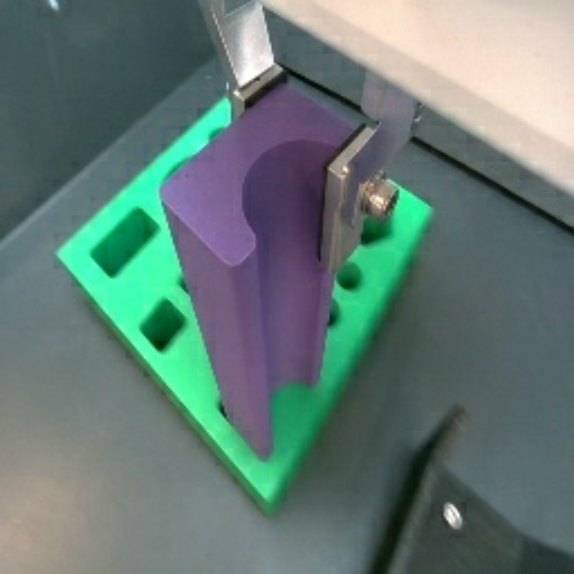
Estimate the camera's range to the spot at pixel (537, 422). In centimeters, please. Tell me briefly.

Roughly 28 cm.

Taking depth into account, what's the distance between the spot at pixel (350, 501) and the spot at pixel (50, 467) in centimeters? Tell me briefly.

Around 23 cm.

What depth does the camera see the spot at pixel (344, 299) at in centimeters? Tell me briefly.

27 cm or so.

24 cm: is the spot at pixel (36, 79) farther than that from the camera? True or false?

true

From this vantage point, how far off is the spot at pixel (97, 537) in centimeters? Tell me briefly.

Maybe 24 cm.

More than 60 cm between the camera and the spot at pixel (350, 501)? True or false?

false

